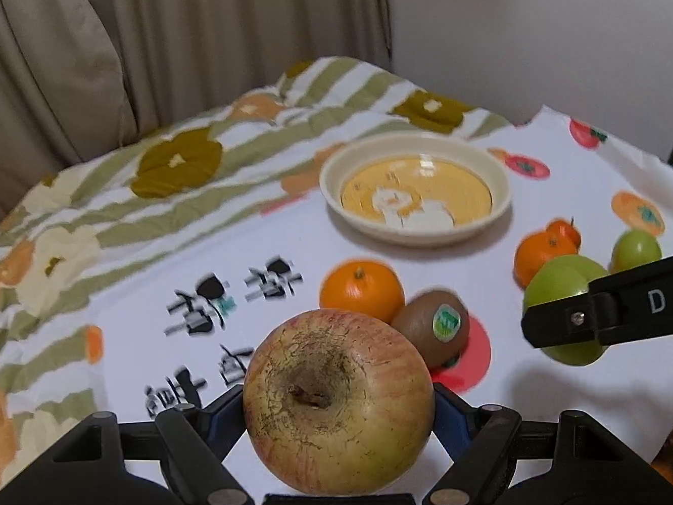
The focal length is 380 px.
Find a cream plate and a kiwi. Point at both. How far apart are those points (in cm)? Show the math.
Cream plate: at (491, 177), depth ≈ 37.7 cm
Kiwi: at (430, 331), depth ≈ 24.1 cm
Gap in the image plane ≈ 19.2 cm
Depth gap = 37.7 − 24.1 = 13.6 cm
Total distance = √(gap in the image plane² + depth gap²) = √(19.2² + 13.6²) = 23.5 cm
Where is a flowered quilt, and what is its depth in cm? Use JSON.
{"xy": [66, 217], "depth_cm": 78.9}
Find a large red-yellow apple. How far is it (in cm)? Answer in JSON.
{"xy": [339, 402], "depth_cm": 11.5}
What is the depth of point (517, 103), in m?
0.96
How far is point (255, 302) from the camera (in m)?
0.32
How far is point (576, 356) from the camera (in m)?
0.14
